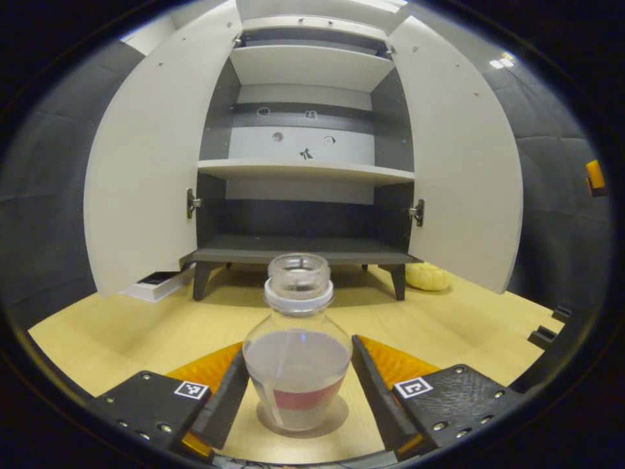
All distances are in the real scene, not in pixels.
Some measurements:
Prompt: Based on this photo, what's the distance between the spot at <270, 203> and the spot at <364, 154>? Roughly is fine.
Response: 39cm

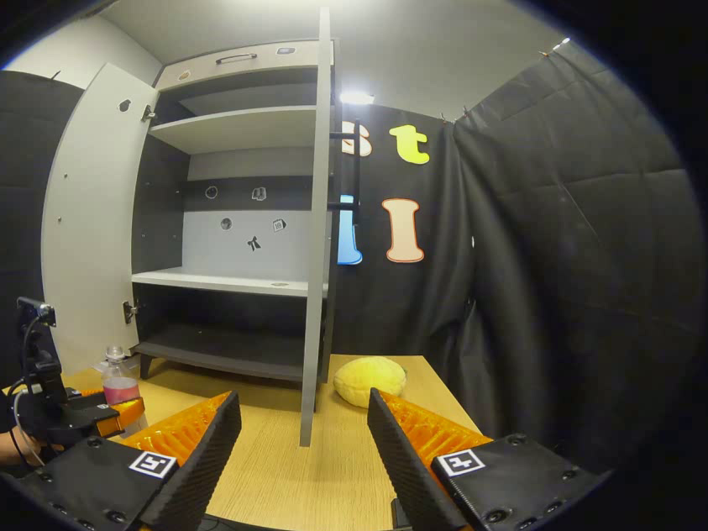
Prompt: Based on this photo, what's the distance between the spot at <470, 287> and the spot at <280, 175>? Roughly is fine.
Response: 94cm

